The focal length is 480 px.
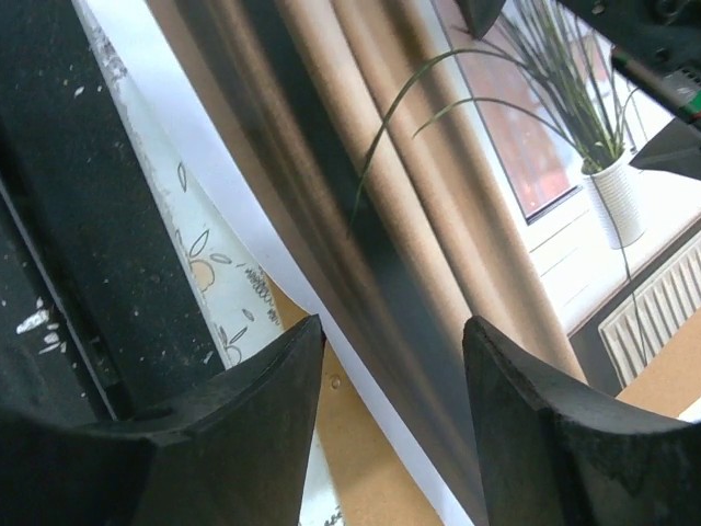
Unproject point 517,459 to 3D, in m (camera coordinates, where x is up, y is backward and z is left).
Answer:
(-0.034, -0.080, -0.029)

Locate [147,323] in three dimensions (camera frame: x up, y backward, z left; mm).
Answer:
(-20, -158, 65)

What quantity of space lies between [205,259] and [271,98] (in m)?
0.061

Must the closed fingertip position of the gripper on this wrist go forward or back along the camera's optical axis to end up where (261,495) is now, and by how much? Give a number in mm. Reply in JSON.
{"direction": "back", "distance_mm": 65}

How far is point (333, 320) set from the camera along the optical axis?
0.176 metres

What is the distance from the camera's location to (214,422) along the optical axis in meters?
0.070

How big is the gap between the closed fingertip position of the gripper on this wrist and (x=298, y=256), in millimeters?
45

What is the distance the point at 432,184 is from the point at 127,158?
4.43 inches

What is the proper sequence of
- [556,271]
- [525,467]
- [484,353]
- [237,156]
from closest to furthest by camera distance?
1. [525,467]
2. [484,353]
3. [237,156]
4. [556,271]

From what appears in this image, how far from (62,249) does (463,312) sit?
14.6 cm

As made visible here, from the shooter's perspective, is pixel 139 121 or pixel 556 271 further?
pixel 556 271

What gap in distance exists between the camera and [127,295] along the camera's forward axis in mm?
157

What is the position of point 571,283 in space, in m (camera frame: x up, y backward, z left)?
(-0.010, -0.228, -0.111)

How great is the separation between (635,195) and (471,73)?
0.126 metres

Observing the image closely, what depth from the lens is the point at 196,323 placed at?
163 mm

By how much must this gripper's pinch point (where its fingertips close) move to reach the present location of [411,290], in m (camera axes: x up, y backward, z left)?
(0.009, -0.041, -0.011)

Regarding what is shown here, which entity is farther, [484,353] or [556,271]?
[556,271]

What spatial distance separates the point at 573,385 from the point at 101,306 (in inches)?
5.42

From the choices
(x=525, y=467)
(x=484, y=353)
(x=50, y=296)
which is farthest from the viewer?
(x=50, y=296)

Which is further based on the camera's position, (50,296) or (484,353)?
(50,296)

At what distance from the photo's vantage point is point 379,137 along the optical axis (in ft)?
0.619

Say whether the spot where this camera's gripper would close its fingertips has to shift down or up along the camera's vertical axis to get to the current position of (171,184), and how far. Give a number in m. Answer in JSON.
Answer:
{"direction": "up", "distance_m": 0.045}

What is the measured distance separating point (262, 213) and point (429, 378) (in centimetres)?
9.2

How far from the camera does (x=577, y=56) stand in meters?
0.241

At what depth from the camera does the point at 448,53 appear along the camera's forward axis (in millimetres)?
205

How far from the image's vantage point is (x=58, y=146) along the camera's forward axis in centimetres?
15.3

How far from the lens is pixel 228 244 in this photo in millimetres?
164
